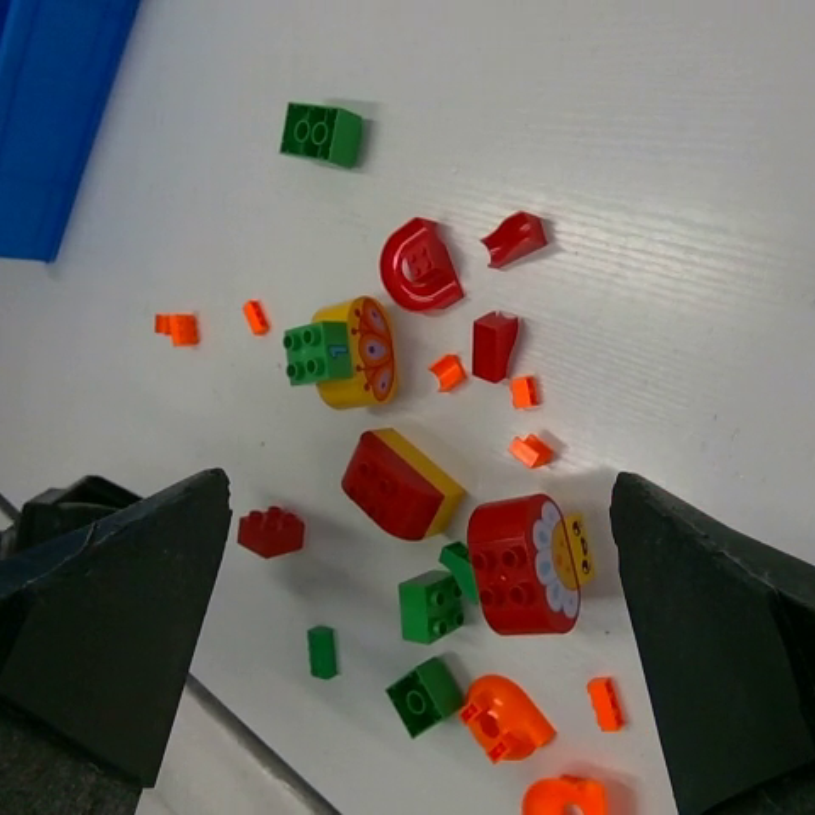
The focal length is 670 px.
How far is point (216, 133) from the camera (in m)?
0.492
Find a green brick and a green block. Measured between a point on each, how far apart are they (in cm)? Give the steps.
Green brick: at (316, 347), depth ≈ 35.9 cm
Green block: at (425, 695), depth ≈ 37.9 cm
Gap in the image plane ≈ 20.5 cm
Depth gap = 37.9 - 35.9 = 2.0 cm
Distance = sqrt(gap in the image plane^2 + depth gap^2) = sqrt(20.5^2 + 2.0^2) = 20.6 cm
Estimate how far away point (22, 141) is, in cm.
56.1
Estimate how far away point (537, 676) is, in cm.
35.4
